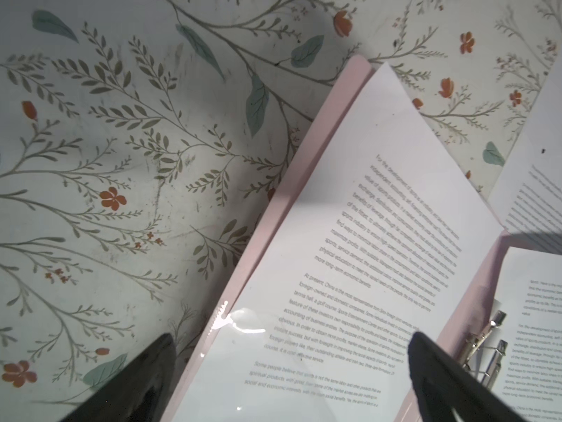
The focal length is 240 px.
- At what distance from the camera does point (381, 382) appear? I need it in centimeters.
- I'd estimate 20.8 centimeters.
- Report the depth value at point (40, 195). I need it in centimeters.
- Maybe 15.7 centimeters.
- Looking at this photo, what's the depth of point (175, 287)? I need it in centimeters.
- 17.9 centimeters from the camera.
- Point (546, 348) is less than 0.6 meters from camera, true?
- yep
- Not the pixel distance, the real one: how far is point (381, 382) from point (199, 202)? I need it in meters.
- Around 0.213 meters.
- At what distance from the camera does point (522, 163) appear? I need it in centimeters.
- Roughly 22.7 centimeters.
